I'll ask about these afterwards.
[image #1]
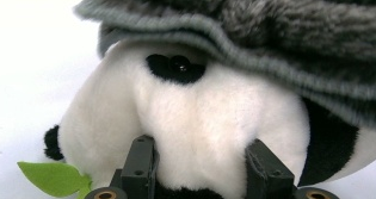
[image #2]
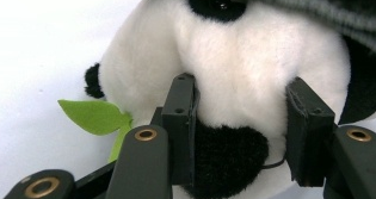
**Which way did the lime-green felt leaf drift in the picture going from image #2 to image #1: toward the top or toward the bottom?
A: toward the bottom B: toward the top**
A: toward the bottom

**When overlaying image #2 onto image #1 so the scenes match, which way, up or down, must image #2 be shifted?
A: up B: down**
B: down

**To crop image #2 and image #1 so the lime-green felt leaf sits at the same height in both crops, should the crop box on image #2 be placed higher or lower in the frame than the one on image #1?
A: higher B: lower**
A: higher

